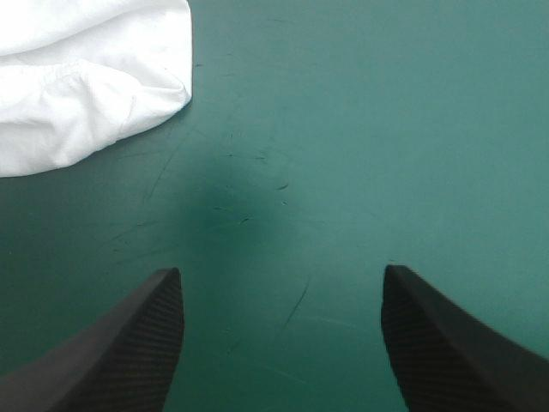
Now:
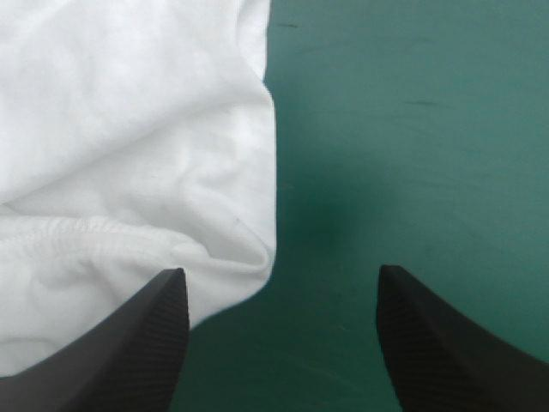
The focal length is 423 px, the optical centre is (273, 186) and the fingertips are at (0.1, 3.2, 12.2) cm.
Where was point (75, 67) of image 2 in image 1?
out of view
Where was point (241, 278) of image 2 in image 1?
[163, 96]
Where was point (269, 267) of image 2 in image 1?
[184, 91]
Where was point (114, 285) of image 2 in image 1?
[94, 98]
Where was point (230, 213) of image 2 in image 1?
[161, 65]
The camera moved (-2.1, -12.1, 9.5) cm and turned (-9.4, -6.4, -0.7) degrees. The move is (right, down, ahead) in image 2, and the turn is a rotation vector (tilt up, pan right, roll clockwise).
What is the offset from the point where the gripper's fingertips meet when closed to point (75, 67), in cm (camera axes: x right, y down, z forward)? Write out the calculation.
In image 1: out of view, so can't triangulate
Estimated depth ≈ 14.0 cm
Right of the camera = (x - centre x) · depth / focal length = (75 - 273) · 14.0 / 423 = -6.6 cm
Down from the camera = (y - centre y) · depth / focal length = (67 - 186) · 14.0 / 423 = -3.9 cm
From the fingertips = (right, down, depth) - fingertips = (-6.6, -3.9, 14.0) - (0.1, 3.2, 12.2) = (-6.7, -7.1, 1.8) cm
Between the fingers? no
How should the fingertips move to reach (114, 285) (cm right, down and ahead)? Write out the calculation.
In image 1: (94, 98)
Lens distortion: small
Without the rotation = (94, 98) rotated by (9.4, 6.4, 0.7) degrees = (142, 26)
Disparity in y = 26 - 285 = -259 px
Pixels from centre = 26 - 186 = -160 px
Depth = (focal length · move down - pixels from centre · move ahead) / disparity = (423 · (-12.1) - (-160) · 9.5) / (-259) = (-5118.3 - (-1520)) / (-259) = -3598.3 / (-259) = 13.9 cm
Right of the camera = (x - centre x) · depth / focal length = (114 - 273) · 13.9 / 423 = -5.2 cm
Down from the camera = (y - centre y) · depth / focal length = (285 - 186) · 13.9 / 423 = 3.3 cm
From the fingertips = (right, down, depth) - fingertips = (-5.2, 3.3, 13.9) - (0.1, 3.2, 12.2) = (-5.3, 0.1, 1.7) cm
Between the fingers? no
